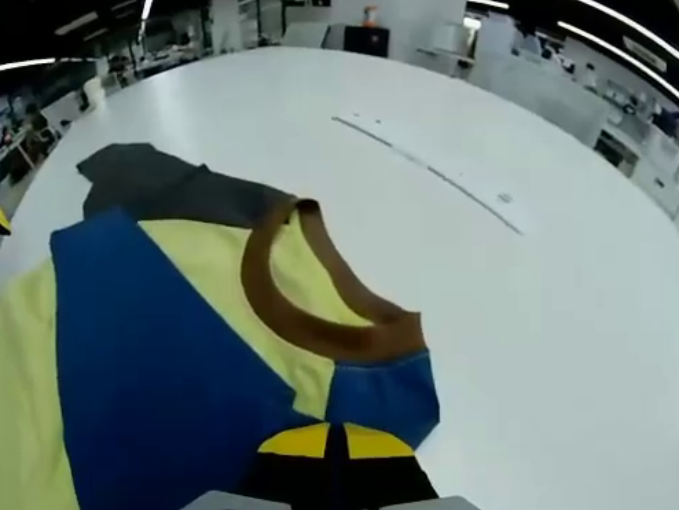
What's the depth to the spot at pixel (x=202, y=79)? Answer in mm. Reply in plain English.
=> Close to 712 millimeters.
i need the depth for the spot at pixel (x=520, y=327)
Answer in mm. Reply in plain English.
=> About 157 millimeters.
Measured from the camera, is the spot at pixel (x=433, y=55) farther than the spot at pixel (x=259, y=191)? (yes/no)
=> yes
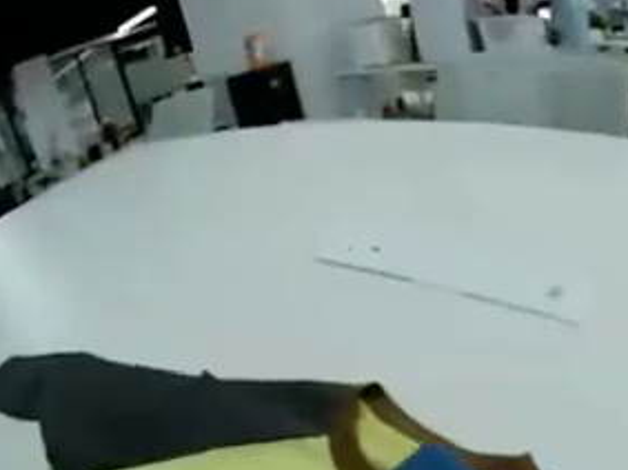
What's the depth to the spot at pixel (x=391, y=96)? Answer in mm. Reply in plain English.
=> Close to 2911 millimeters.
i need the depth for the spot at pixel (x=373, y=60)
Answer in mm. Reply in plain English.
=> About 2562 millimeters.
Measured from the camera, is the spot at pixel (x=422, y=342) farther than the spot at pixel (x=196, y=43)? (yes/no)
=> no
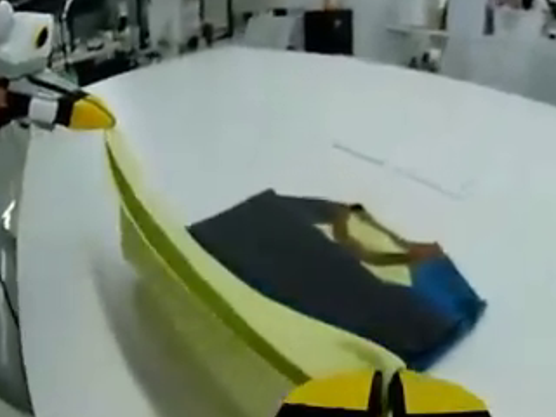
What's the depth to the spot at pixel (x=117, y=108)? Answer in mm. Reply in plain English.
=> Close to 1094 millimeters.
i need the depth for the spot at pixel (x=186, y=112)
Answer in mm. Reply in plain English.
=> About 918 millimeters.
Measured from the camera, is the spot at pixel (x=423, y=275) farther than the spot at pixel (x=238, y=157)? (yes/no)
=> no
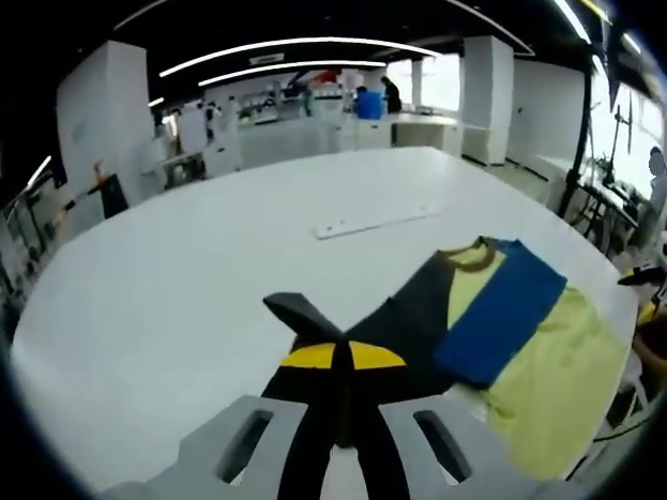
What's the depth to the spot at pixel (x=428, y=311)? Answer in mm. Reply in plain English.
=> Close to 282 millimeters.
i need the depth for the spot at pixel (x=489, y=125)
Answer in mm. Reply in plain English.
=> About 2734 millimeters.
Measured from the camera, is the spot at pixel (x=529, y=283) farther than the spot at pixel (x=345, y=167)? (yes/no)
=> no
